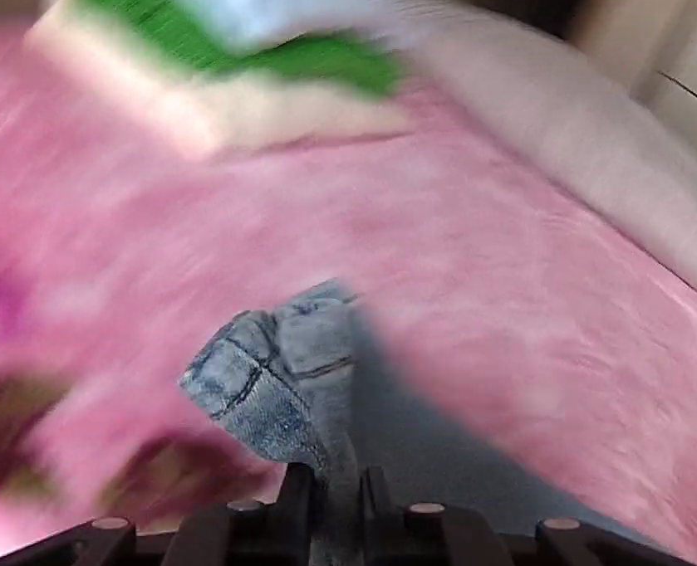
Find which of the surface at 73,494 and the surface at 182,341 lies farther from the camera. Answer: surface at 182,341
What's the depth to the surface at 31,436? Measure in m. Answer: 0.193
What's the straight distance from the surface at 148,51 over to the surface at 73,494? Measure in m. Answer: 0.339
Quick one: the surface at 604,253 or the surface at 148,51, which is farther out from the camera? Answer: surface at 604,253
